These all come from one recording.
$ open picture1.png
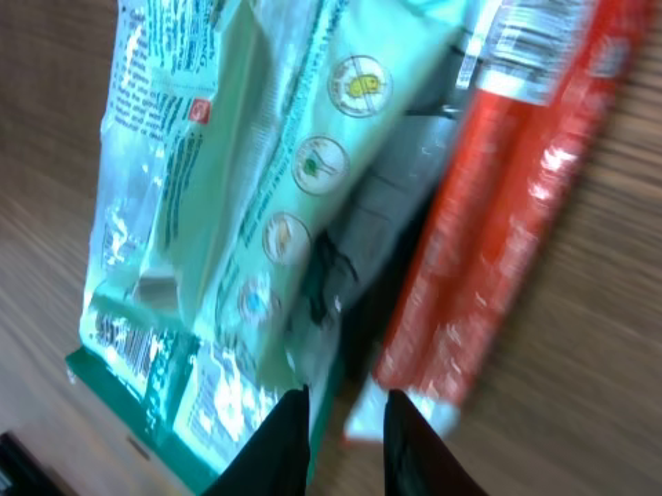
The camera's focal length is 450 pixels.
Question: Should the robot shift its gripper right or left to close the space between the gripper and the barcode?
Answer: right

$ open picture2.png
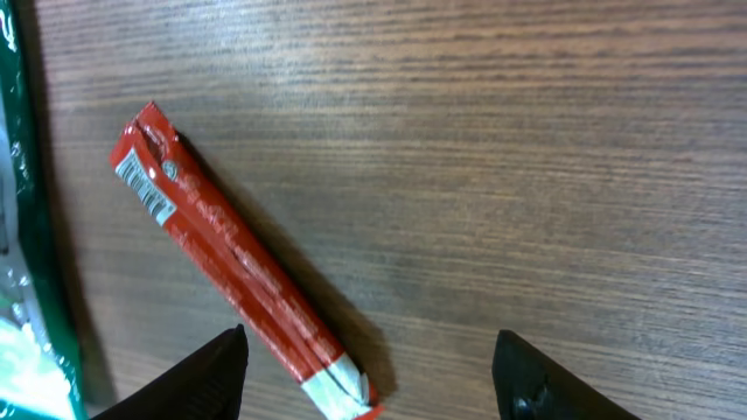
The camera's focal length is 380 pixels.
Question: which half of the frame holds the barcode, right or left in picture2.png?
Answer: left

